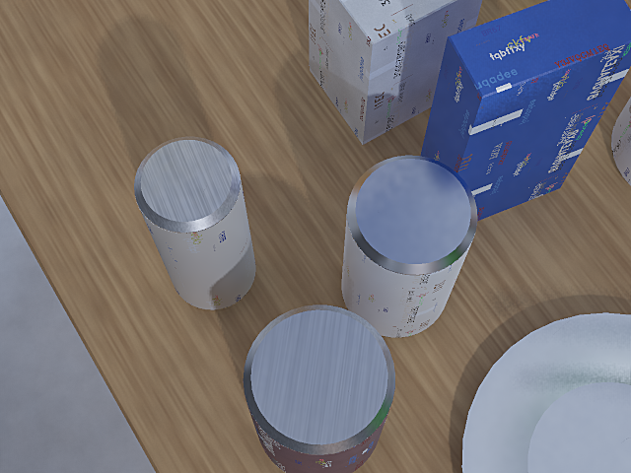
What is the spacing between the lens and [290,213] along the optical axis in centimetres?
59.6

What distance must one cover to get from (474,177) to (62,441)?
3.264ft

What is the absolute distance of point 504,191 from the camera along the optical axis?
0.56 meters

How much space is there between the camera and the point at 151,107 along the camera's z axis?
62.5cm

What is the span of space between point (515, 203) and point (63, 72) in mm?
318

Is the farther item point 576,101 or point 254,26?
point 254,26

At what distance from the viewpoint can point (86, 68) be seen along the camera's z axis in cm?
63.7

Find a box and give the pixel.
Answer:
(526,97)

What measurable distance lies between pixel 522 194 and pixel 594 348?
0.343 feet

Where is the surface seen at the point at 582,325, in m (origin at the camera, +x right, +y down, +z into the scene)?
(0.160, 0.053, 0.552)

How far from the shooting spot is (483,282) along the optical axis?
1.897ft

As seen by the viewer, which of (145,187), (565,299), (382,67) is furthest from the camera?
(565,299)

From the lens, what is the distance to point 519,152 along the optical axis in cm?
51.1

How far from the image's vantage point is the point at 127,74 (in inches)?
25.01

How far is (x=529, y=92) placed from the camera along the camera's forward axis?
44.4 cm

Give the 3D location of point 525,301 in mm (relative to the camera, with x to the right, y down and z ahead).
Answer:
(130, 40, 573)

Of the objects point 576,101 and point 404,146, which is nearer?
point 576,101

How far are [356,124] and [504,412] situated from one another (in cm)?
20.5
